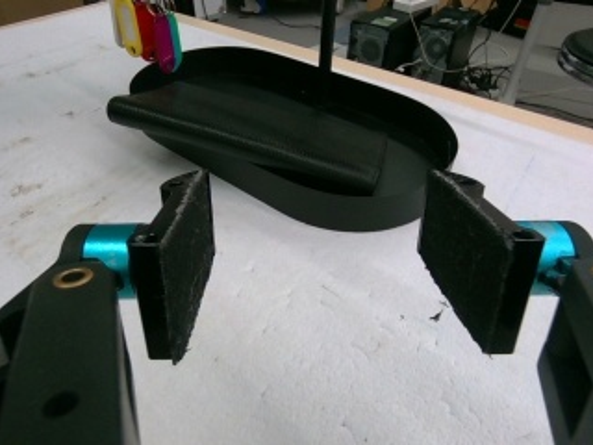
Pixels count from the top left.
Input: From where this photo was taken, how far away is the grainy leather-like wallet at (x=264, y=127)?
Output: The grainy leather-like wallet at (x=264, y=127) sits about 28.1 cm away.
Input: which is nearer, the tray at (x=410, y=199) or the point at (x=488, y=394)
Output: Looks like the point at (x=488, y=394).
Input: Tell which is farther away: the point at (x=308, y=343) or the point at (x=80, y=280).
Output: The point at (x=308, y=343) is the farther one.
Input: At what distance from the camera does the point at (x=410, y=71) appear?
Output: 167.5 cm, roughly.
